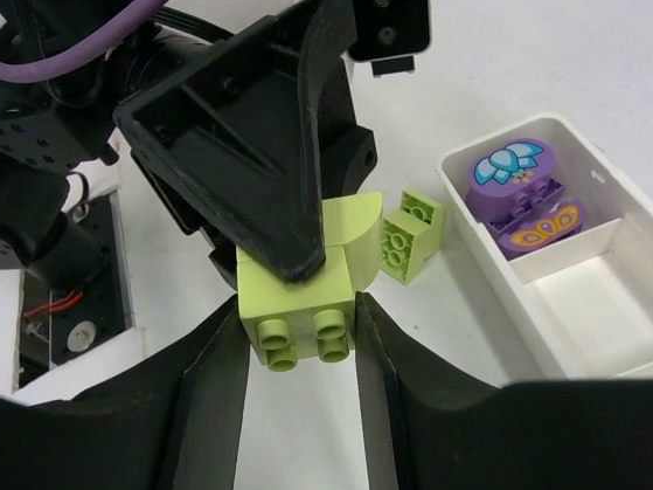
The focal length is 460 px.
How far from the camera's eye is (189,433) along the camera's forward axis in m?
0.079

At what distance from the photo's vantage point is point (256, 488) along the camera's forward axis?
0.303 metres

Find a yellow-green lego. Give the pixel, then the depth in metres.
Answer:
[347,235], 0.137 metres

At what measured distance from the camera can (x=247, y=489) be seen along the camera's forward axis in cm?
30.5

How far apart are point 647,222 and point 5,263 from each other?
47.9 centimetres

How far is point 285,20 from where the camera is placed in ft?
0.567

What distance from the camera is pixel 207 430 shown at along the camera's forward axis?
0.090 meters

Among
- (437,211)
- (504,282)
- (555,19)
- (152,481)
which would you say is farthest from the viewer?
(555,19)

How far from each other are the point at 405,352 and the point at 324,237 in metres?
0.052

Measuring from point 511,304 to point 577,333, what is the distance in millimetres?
51

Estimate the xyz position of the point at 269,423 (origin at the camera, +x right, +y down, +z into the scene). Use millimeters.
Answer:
(-41, 127, 326)

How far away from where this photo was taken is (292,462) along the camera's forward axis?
0.306m

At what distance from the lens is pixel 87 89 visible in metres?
0.242

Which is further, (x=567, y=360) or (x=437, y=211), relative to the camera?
(x=437, y=211)

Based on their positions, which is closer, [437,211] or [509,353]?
[509,353]

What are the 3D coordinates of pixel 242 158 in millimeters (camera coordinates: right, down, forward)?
(-27, -28, 148)

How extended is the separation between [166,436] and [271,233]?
0.069m

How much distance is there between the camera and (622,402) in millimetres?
33

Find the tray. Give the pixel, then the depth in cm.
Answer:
(598, 223), 31.9 cm
